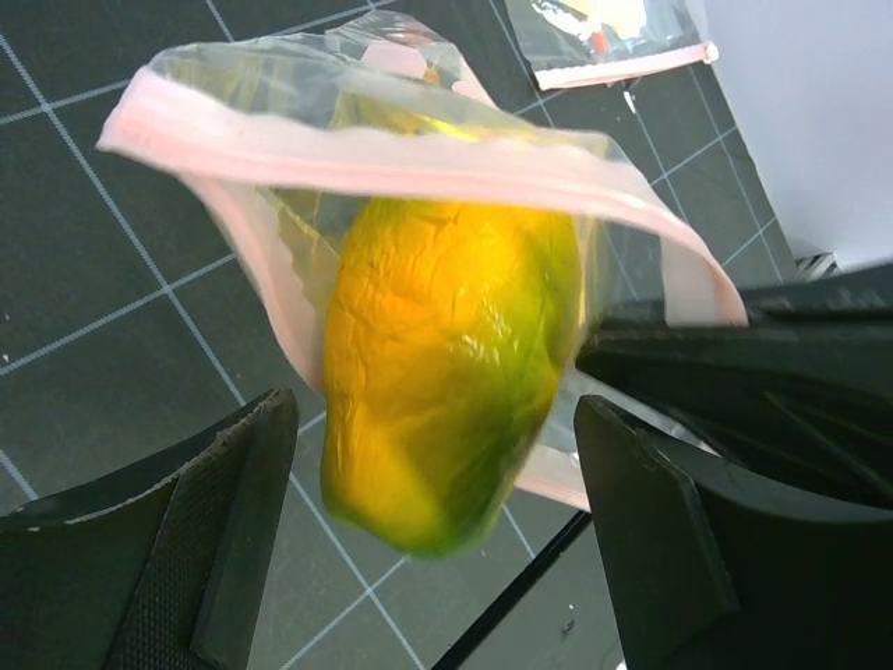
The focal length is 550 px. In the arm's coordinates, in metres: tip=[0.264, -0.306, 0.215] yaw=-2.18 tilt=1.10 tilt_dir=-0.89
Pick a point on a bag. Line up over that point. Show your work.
Bag: at (289, 131)
Where the gripper would land: (435, 405)
Gap right in the picture ≈ -0.054 m
Gap up in the picture ≈ 0.038 m
Picture right, in the arm's axes = (cos(yaw), sin(yaw)) = (cos(-2.18), sin(-2.18)) = (-0.572, -0.820)
Picture up, in the arm's axes = (-sin(yaw), cos(yaw)) = (0.820, -0.572)
Move = gap right × picture right + gap up × picture up = -0.054 × (-0.572, -0.820) + 0.038 × (0.820, -0.572) = (0.062, 0.023) m
New position = tip + move = (0.264, -0.306) + (0.062, 0.023) = (0.326, -0.283) m
Length of the move = √(0.062² + 0.023²) = 0.066 m
Lined up to begin with (within 0.02 m)? 0.066 ≥ 0.02, so no
